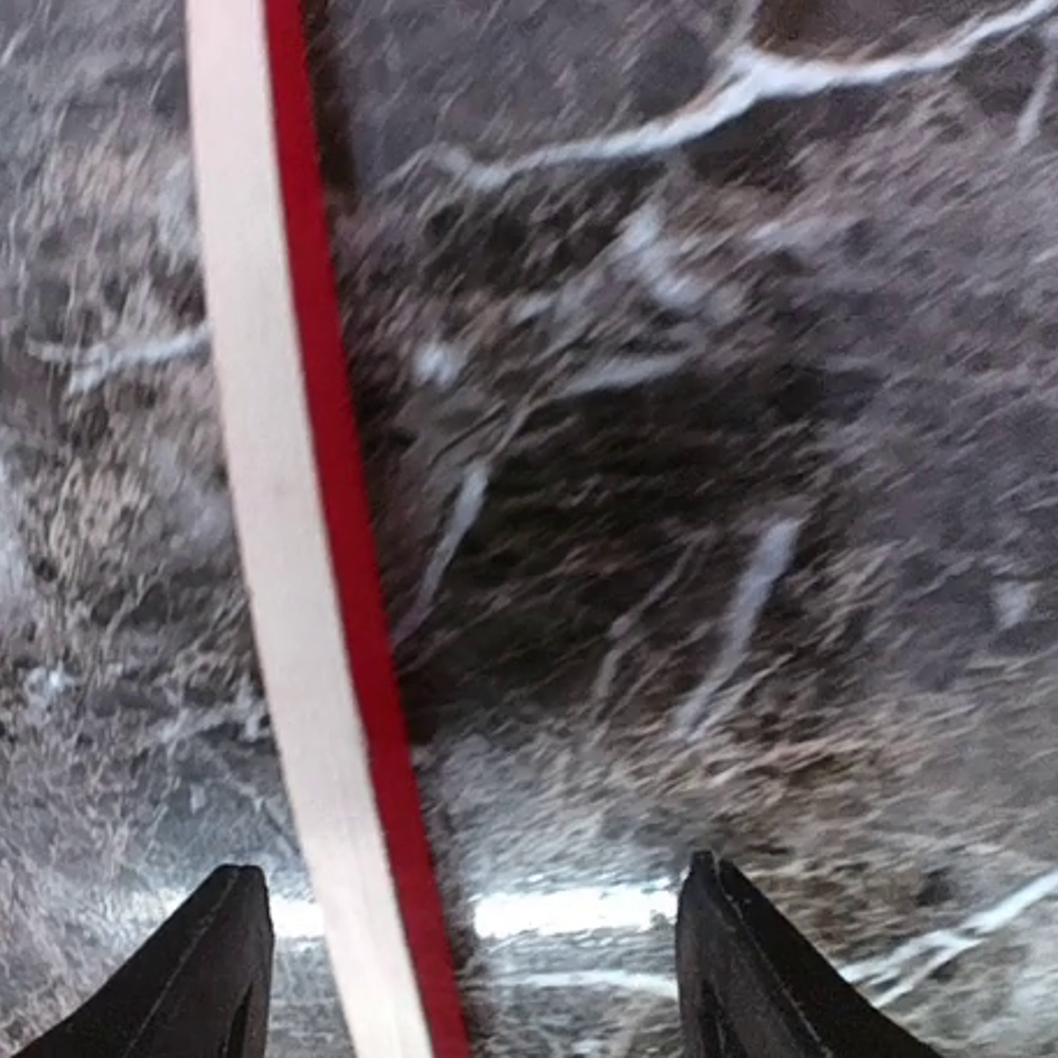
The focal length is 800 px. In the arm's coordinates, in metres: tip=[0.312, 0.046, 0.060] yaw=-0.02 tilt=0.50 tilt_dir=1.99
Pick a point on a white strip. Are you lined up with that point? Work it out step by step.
White strip: pixel (247, 270)
Where the gripper would land: (530, 789)
Gap right in the image ≈ -0.044 m
Gap up in the image ≈ 0.091 m
Image right, in the arm's axes = (cos(yaw), sin(yaw)) = (cos(-0.02), sin(-0.02)) = (1.000, -0.020)
Image up, in the arm's axes = (-sin(yaw), cos(yaw)) = (0.020, 1.000)
Move = gap right × image right + gap up × image up = -0.044 × (1.000, -0.020) + 0.091 × (0.020, 1.000) = (-0.042, 0.092) m
Target = tip + move = (0.312, 0.046) + (-0.042, 0.092) = (0.270, 0.138) m
Distance to move = √((-0.042)² + 0.092²) = 0.101 m
Lined up (within 0.02 m)? 0.101 ≥ 0.02, so no
